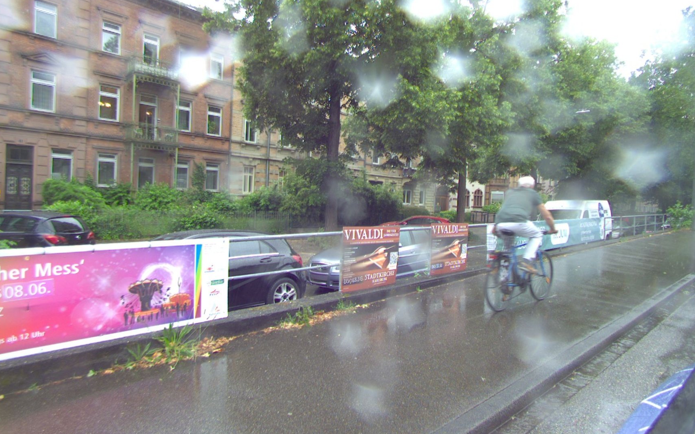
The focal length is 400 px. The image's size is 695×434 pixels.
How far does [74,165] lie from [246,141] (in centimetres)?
1044

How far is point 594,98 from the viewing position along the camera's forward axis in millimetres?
27783

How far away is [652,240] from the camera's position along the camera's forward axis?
47.8ft

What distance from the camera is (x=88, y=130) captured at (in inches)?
833

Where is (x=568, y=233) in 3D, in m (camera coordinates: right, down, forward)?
(5.95, 0.43, 11.09)

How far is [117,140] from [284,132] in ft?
39.4

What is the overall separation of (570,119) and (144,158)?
91.9 feet

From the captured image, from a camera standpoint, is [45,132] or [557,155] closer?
[45,132]

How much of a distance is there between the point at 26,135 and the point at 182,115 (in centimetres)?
843

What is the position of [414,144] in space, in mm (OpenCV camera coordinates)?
(2068, -2192, 12598)

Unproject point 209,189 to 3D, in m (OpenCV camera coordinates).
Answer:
(-9.11, -1.73, 26.07)

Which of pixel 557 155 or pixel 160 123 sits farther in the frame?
pixel 557 155

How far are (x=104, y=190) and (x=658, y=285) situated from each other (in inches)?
936

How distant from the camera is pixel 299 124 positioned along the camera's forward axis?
16651 mm

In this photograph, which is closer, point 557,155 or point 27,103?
point 27,103

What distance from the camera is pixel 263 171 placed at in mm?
28978

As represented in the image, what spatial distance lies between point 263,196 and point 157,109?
8.25 meters

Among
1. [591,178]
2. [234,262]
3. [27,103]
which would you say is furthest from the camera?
[591,178]

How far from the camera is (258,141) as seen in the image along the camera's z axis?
93.5 feet

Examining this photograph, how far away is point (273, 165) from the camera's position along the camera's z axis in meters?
29.5

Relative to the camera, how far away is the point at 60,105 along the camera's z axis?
66.1 feet

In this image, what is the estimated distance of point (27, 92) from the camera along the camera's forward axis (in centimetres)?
1914

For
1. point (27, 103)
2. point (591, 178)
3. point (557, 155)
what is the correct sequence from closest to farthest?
point (27, 103) < point (557, 155) < point (591, 178)
